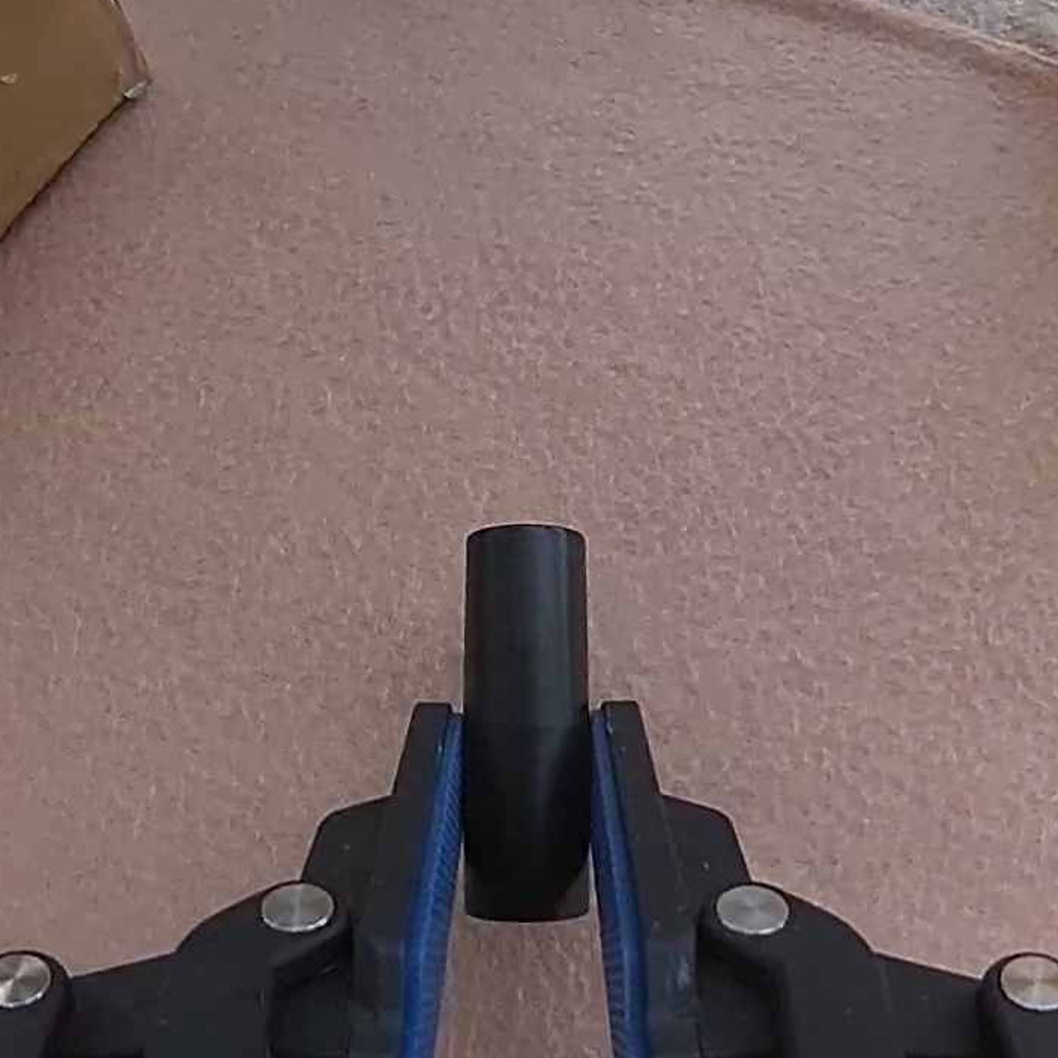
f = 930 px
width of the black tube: 1.7 cm
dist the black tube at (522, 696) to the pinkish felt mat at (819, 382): 8.7 cm
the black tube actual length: 5.4 cm
